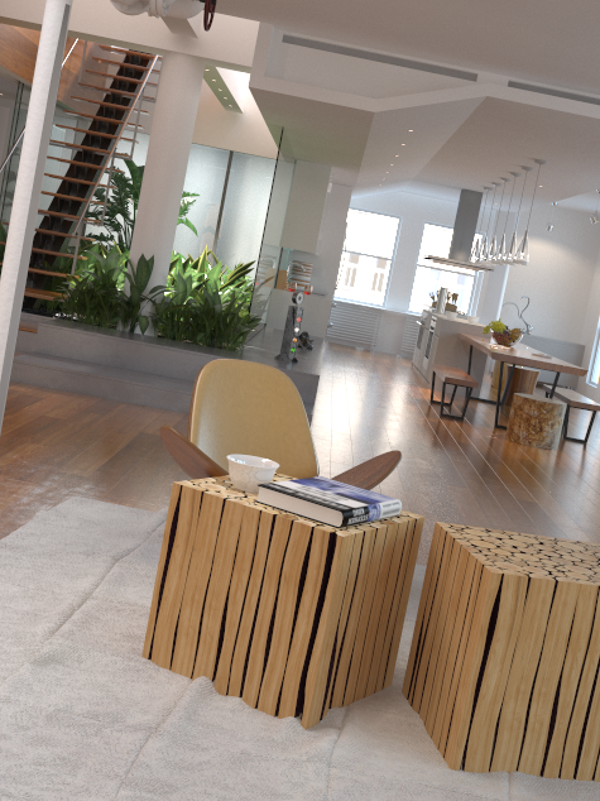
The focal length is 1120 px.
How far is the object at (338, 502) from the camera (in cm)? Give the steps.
Edge pixels: (261, 483), (389, 518)
True size ≈ 36.6 cm
Apparent size = sqrt((389 - 261)^2 + (518 - 483)^2) = 133 px
Distance from the camera = focal length * true size / apparent size = 1120 * 36.6 / 133 = 308.2 cm
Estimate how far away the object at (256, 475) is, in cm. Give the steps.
Edge pixels: (228, 467), (278, 467)
True size ≈ 14.3 cm
Apparent size = 278 - 228 = 50 px
Distance from the camera = focal length * true size / apparent size = 1120 * 14.3 / 50 = 320.3 cm
